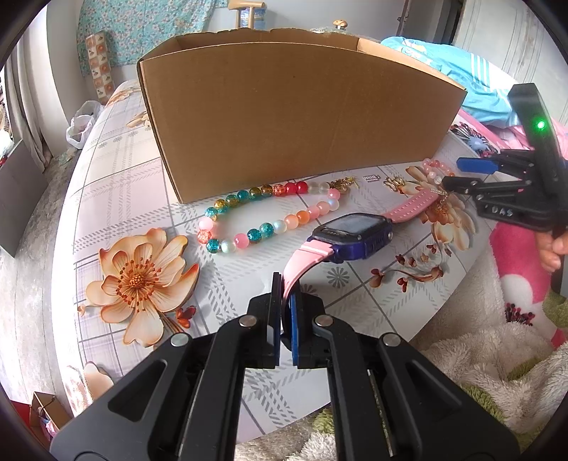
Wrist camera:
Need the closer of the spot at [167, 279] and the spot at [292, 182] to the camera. the spot at [167, 279]
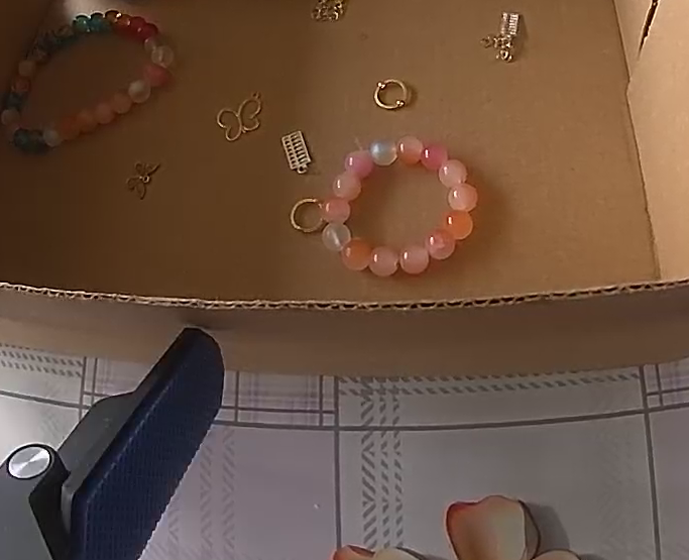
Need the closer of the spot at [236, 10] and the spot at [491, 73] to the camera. the spot at [491, 73]
